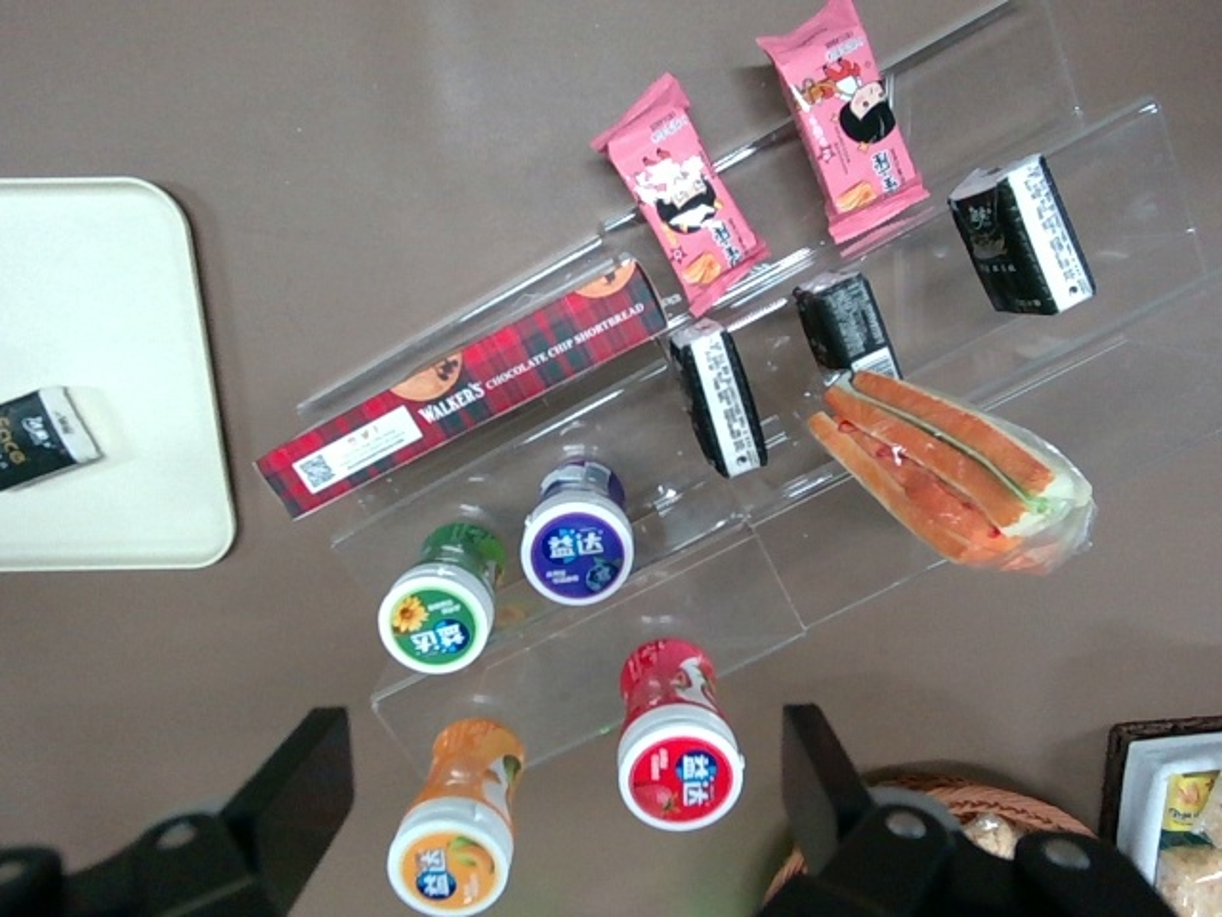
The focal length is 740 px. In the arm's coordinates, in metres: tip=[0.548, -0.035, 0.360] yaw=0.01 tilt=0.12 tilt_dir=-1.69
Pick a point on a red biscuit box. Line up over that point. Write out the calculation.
Red biscuit box: pixel (459, 392)
Where the gripper would land: (615, 411)
Offset right in the image ~ -0.081 m
Offset up in the image ~ 0.029 m
Image right, in the arm's axes = (cos(yaw), sin(yaw)) = (cos(0.01), sin(0.01)) = (1.000, 0.010)
Image up, in the arm's axes = (-sin(yaw), cos(yaw)) = (-0.010, 1.000)
Move = offset right * image right + offset up * image up = -0.081 * (1.000, 0.010) + 0.029 * (-0.010, 1.000) = (-0.081, 0.028) m
New position = tip + move = (0.548, -0.035) + (-0.081, 0.028) = (0.467, -0.007) m
Length of the move = sqrt((-0.081)**2 + 0.028**2) = 0.086 m
Lined up before moving (within 0.02 m)? 0.086 >= 0.02, so no
